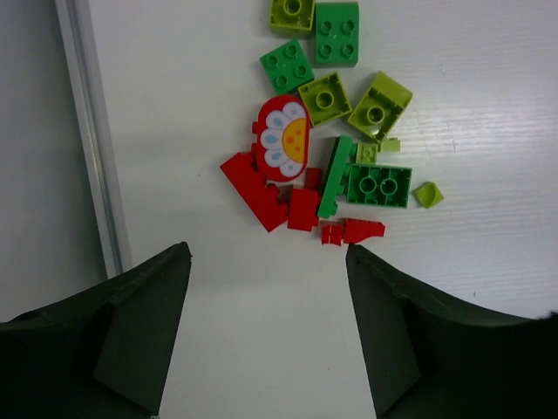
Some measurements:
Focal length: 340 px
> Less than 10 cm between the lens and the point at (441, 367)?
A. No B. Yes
B
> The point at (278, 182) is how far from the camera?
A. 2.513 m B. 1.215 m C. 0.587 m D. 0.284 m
D
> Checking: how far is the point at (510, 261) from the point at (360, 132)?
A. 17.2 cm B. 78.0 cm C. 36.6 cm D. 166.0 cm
A
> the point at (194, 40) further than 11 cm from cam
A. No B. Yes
B
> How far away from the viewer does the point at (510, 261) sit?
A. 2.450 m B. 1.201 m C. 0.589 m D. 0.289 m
D
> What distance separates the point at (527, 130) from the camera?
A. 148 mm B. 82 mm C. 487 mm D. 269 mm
D
